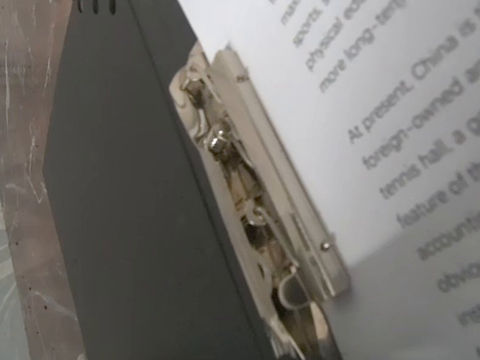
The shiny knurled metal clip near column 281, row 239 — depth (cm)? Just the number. 10.5
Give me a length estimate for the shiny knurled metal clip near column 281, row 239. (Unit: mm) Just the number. 85
